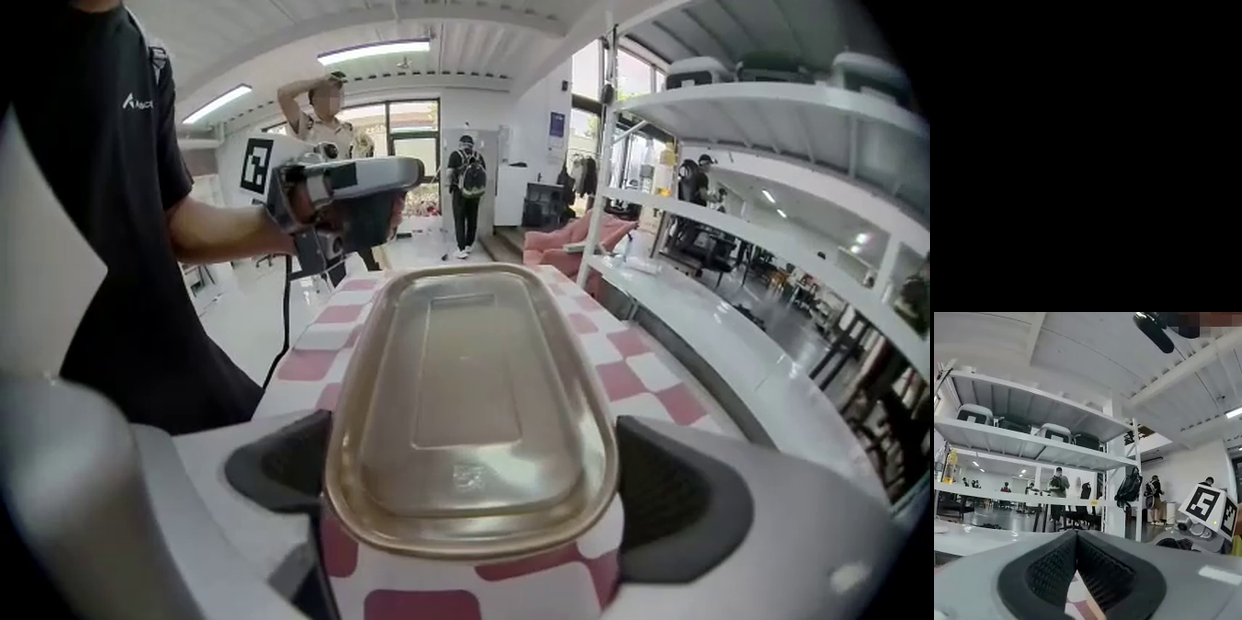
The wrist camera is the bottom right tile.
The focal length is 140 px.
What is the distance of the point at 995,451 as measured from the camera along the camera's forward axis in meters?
1.323

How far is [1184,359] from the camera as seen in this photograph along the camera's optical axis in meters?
1.601

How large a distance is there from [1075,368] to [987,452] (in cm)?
182.4

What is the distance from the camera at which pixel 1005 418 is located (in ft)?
3.464

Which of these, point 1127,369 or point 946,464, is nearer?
point 946,464

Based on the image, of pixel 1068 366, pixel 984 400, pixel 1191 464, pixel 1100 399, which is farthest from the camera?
pixel 1191 464

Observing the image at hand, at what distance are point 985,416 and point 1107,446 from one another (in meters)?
1.705

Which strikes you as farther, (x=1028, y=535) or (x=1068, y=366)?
(x=1068, y=366)

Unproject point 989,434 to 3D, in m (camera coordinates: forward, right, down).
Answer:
(0.870, -0.726, -0.233)

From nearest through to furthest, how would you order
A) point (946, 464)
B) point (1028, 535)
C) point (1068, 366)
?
1. point (946, 464)
2. point (1028, 535)
3. point (1068, 366)

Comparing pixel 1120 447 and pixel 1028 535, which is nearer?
pixel 1028 535

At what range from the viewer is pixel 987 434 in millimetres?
875

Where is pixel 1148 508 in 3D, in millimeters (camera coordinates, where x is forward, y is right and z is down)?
(5218, 2421, 1675)

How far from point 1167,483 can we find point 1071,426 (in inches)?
193.63

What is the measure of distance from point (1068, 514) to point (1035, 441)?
203.7 cm

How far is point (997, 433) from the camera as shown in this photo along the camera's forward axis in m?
0.839

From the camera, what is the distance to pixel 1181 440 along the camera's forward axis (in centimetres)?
385.5

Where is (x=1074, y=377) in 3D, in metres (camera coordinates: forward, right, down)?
(2.063, -0.209, -1.490)

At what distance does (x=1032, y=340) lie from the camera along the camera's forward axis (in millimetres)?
1264

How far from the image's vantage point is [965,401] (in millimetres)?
1067

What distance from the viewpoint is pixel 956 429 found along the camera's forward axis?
747 mm

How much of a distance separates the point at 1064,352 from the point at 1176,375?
176.0 centimetres

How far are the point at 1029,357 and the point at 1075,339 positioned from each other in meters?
0.677
